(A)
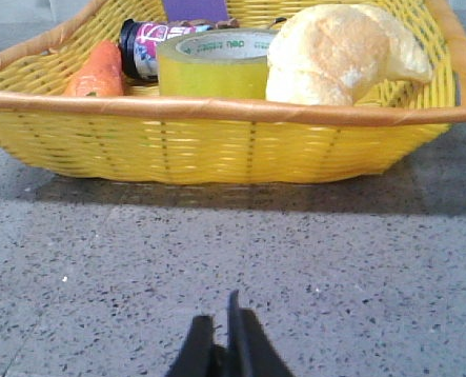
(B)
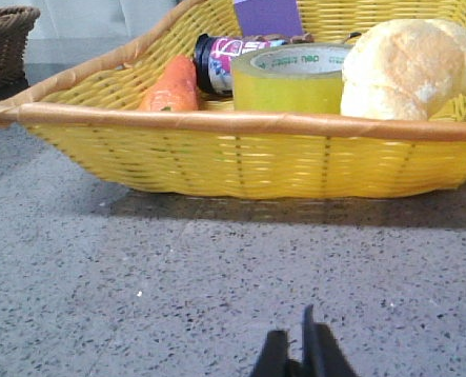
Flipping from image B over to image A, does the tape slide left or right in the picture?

Left.

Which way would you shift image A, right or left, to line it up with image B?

Right.

